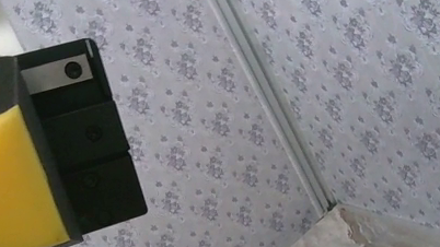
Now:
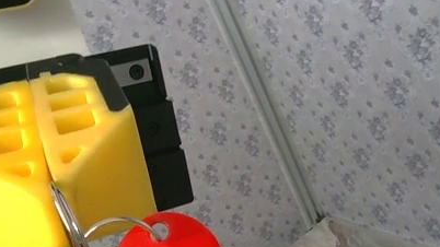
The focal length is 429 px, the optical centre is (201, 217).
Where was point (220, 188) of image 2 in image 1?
[226, 180]
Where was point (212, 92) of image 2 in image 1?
[212, 82]
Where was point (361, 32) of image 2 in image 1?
[361, 8]
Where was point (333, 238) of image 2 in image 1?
[345, 227]
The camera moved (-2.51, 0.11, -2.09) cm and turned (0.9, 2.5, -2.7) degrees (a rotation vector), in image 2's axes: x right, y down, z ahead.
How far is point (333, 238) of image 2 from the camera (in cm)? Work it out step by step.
Match in image 1: (345, 227)
Lens distortion: small
Without the rotation = (345, 227) rotated by (-0.9, -2.5, 2.7) degrees = (324, 240)
Parallax in x = 324 - 333 = -9 px, too small to triangulate
Depth by eye: about 90.5 cm
